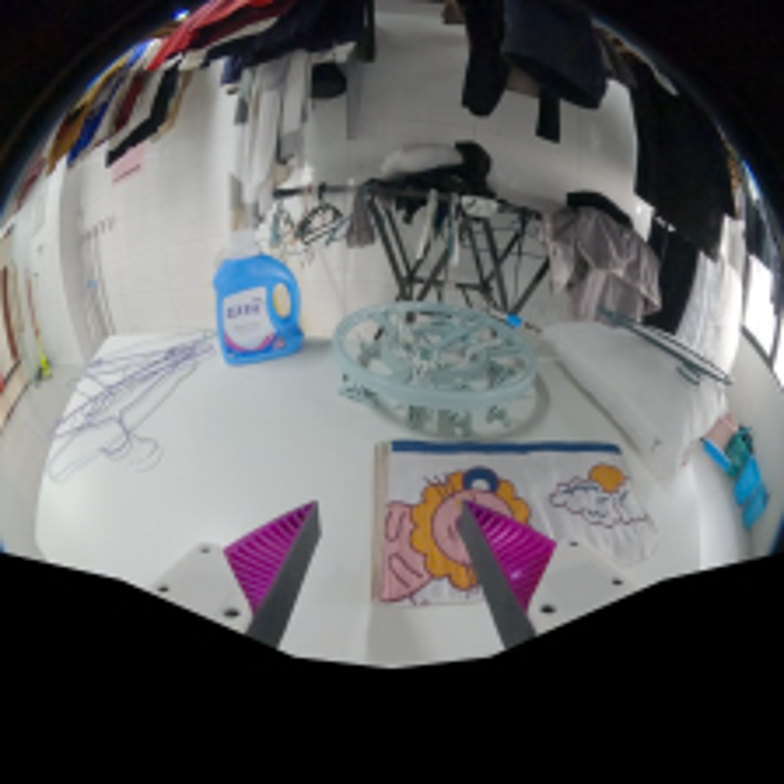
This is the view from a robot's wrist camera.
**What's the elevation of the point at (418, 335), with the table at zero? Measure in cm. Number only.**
4.1

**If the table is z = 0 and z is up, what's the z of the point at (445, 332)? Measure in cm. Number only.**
5.2

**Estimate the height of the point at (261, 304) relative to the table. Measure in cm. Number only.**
10.2

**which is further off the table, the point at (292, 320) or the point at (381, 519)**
point at (292, 320)

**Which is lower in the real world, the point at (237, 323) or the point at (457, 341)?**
point at (457, 341)

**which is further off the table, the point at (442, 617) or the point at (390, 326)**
point at (390, 326)

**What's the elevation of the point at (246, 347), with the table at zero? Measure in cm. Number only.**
3.0

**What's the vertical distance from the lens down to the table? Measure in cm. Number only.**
26.9

